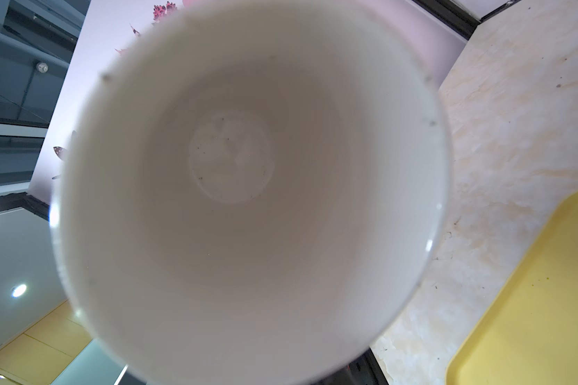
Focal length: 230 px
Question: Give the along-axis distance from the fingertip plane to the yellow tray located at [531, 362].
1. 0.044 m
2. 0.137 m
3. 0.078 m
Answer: 3

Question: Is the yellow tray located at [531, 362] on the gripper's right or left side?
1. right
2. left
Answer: 1

